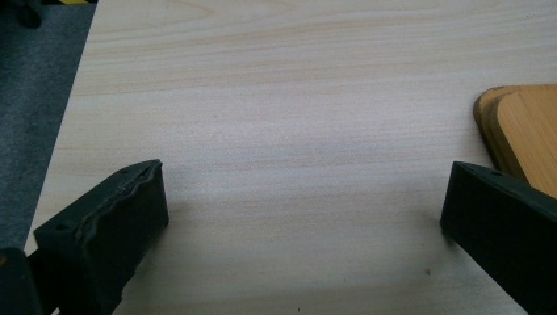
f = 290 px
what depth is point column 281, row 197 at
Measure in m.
Somewhere near 0.099 meters.

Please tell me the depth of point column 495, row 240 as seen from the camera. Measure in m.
About 0.067 meters from the camera.

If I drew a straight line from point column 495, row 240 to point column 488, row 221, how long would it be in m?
0.005 meters

